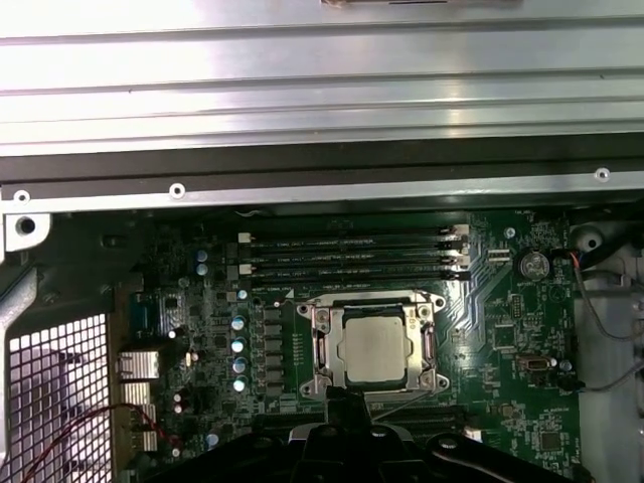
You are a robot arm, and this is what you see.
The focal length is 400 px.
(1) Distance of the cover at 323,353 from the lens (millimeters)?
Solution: Depth: 269 mm.
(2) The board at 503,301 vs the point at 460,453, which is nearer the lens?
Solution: the point at 460,453
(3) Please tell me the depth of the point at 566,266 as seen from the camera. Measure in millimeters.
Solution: Around 278 mm.
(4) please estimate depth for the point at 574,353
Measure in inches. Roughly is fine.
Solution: 11 in, roughly.
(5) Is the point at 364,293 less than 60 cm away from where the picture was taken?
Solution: Yes
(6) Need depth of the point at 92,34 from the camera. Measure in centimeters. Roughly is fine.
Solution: Roughly 30 cm.
